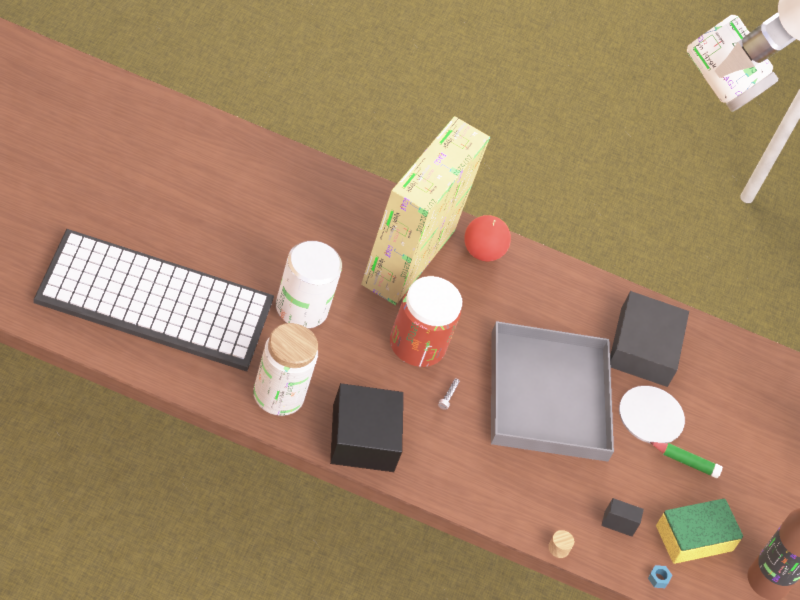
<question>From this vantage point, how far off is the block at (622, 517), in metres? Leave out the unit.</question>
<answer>2.45</answer>
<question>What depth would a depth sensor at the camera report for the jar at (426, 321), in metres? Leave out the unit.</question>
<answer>2.49</answer>
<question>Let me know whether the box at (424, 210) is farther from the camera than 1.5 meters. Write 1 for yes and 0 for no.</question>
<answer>1</answer>
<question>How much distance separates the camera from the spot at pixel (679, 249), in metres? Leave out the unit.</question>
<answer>3.79</answer>
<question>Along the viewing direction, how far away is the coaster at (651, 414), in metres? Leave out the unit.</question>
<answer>2.60</answer>
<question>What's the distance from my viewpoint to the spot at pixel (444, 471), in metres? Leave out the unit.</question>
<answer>2.48</answer>
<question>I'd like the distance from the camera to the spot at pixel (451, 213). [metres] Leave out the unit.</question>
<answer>2.63</answer>
